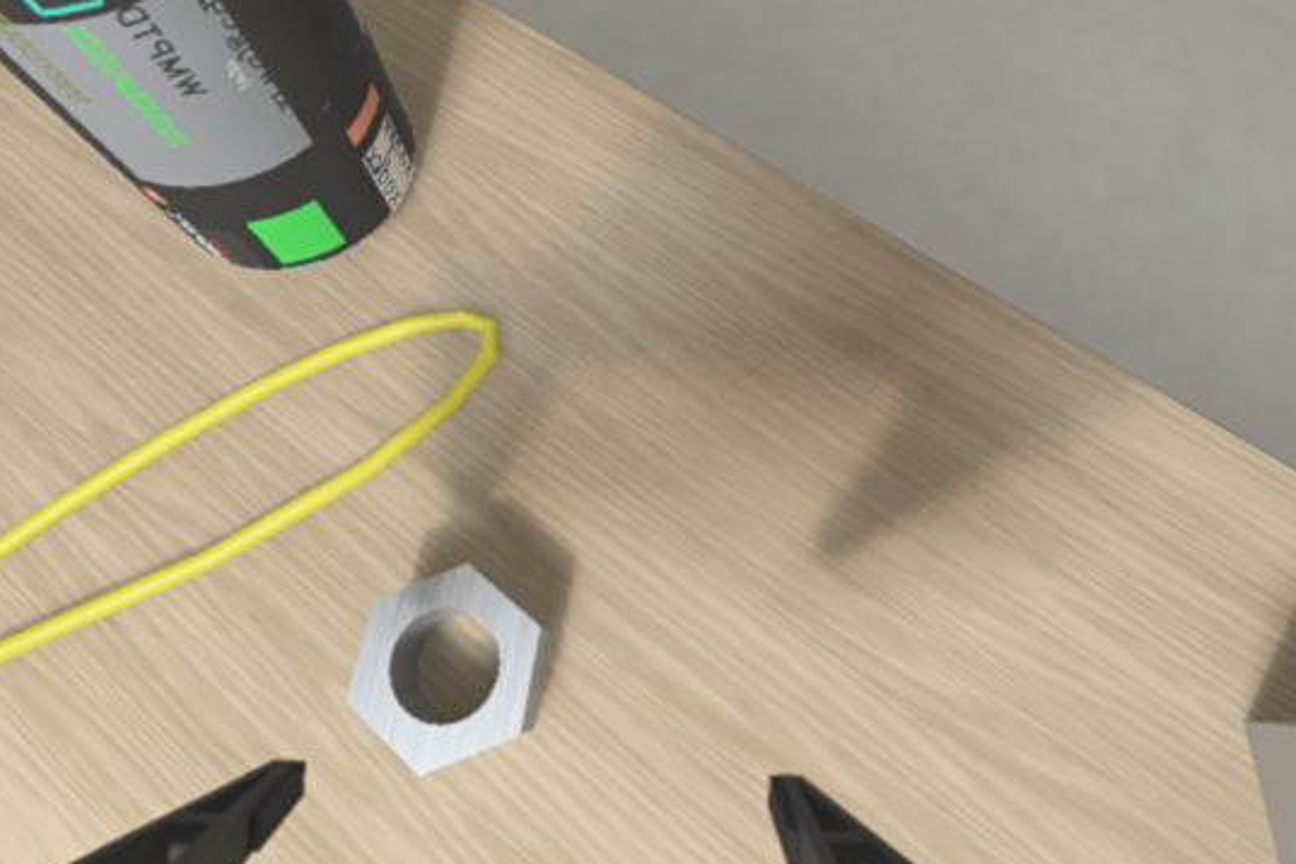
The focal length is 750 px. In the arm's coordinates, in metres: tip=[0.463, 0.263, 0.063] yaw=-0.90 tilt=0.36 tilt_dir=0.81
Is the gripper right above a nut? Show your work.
Nut: pixel (399, 655)
Going straight down, the gripper lands at: (573, 750)
Offset right in the picture ≈ -0.039 m
Offset up in the picture ≈ 0.020 m
Picture right, in the arm's axes = (cos(yaw), sin(yaw)) = (cos(-0.90), sin(-0.90)) = (0.622, -0.783)
Picture up, in the arm's axes = (-sin(yaw), cos(yaw)) = (0.783, 0.622)
Move = offset right · picture right + offset up · picture up = -0.039 · (0.622, -0.783) + 0.020 · (0.783, 0.622) = (-0.009, 0.043) m
Goal = tip + move = (0.463, 0.263) + (-0.009, 0.043) = (0.454, 0.306) m
Distance to move = √((-0.009)² + 0.043²) = 0.044 m
Lined up (within 0.02 m)? 0.044 ≥ 0.02, so no
